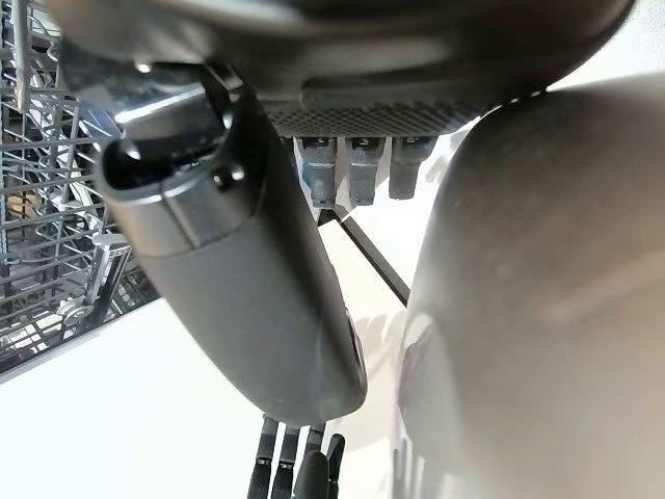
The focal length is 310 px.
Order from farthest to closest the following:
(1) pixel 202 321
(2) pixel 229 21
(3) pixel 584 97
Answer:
(3) pixel 584 97 > (1) pixel 202 321 > (2) pixel 229 21

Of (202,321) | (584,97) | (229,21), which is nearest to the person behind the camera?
(229,21)

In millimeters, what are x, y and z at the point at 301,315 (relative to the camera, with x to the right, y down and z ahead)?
(-7, 13, 71)

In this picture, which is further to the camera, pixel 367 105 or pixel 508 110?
pixel 508 110

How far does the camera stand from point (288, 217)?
0.062m

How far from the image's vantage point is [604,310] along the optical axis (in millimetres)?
60

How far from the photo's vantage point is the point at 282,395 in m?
0.086

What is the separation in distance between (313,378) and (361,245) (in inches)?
30.88

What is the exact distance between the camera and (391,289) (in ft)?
2.735

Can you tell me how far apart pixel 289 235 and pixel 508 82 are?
62 mm

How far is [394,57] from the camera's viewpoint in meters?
0.062

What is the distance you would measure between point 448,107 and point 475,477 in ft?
0.283

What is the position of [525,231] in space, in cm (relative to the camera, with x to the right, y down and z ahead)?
(4.4, -0.7, 7.2)

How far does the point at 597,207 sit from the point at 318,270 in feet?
0.206

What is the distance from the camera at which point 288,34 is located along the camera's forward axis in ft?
0.164

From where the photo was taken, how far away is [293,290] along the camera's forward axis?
67 mm

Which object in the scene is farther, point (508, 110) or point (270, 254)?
point (508, 110)

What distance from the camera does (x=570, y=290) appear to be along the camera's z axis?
0.215 ft

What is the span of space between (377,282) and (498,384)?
2.485 feet

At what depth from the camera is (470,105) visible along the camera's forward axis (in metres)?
0.079

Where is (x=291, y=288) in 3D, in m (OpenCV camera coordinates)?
(-0.009, 0.006, 0.067)

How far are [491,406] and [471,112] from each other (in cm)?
7.3
